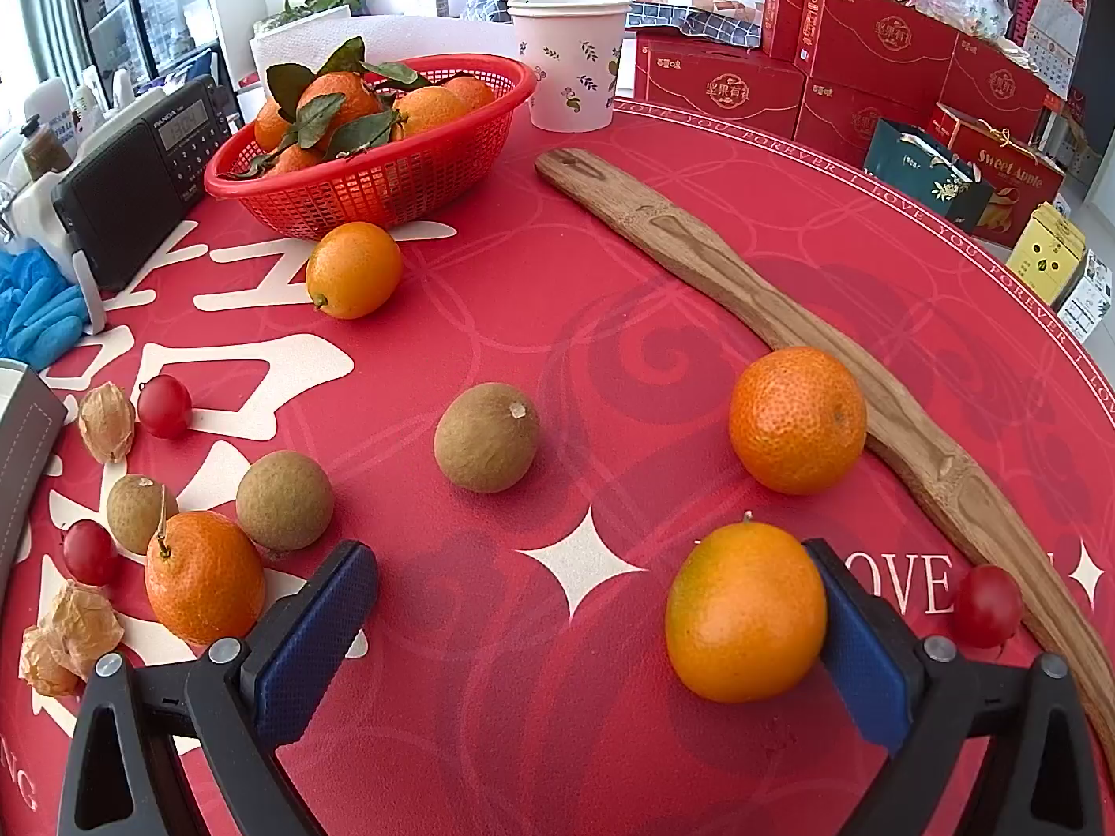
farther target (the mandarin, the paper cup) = The paper cup
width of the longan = 2.5 centimetres
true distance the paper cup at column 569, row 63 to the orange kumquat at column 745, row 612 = 26.4 centimetres
